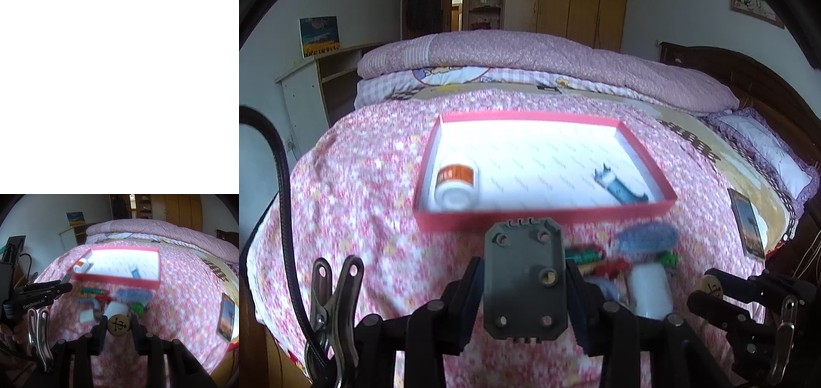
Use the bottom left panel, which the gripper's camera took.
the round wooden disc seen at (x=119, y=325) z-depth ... 11 centimetres
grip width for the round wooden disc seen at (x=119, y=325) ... 3 centimetres
